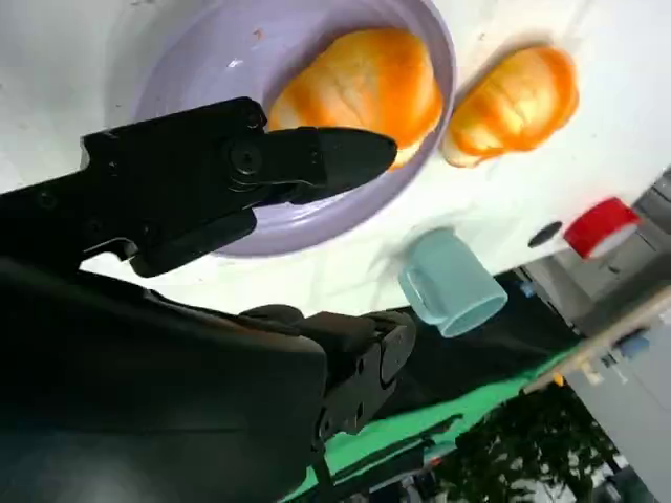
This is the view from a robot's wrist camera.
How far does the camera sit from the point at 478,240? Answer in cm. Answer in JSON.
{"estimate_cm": 51}
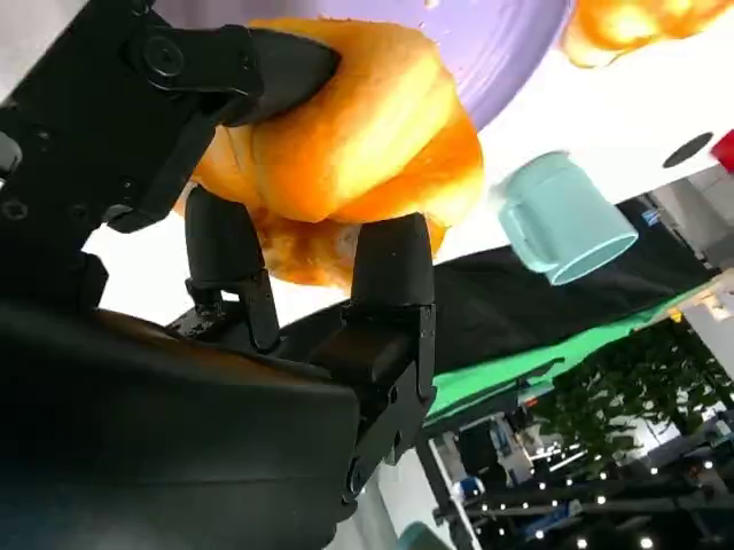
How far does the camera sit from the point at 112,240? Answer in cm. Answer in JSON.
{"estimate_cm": 25}
